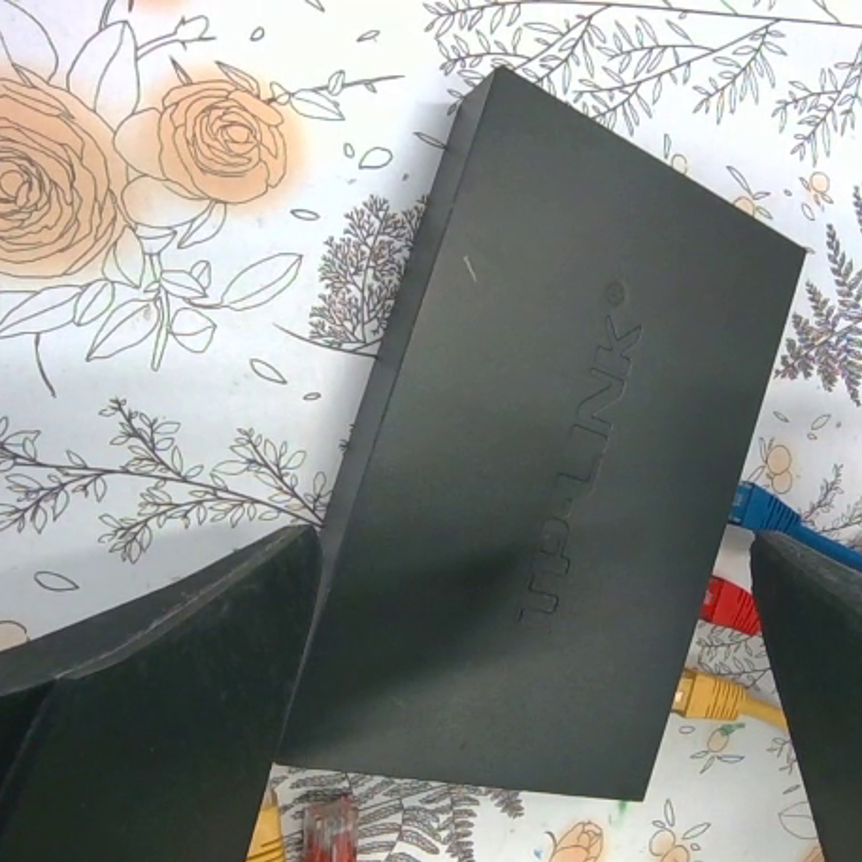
Looking at this photo, which side of the red plug at [331, 825] holds the yellow plug at [708, 696], right or left? -> Right
If the camera image were mistakenly flipped horizontally, would the yellow plug at [708, 696] appear to the left or right of the gripper? -> Left
